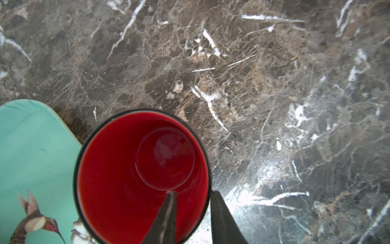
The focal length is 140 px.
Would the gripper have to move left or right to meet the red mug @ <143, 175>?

left

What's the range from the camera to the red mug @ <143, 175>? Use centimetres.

around 15.5 cm

